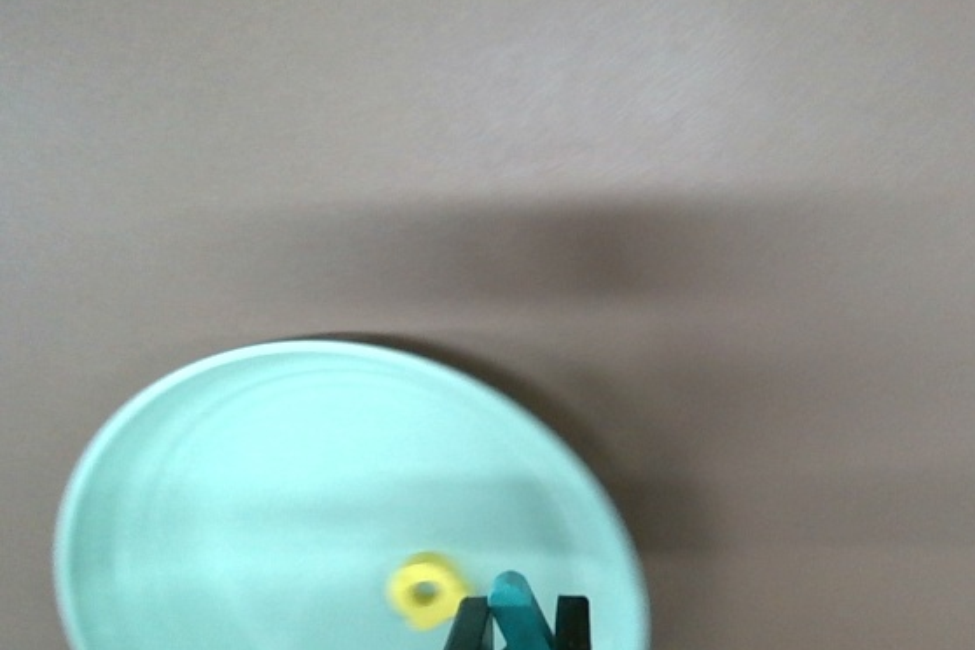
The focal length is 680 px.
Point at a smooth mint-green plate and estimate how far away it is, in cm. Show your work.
Pixel: (247, 507)
Opposite edges: (56, 578), (593, 479)
Size in the image = sqrt((593 - 56)^2 + (578 - 479)^2) = 546 px
Physical size ≈ 18.3 cm
Depth = focal length * physical size / size in the image = 680 * 18.3 / 546 = 22.8 cm
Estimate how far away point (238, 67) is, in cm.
20.0
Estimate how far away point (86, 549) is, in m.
0.23
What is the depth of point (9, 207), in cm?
21.6
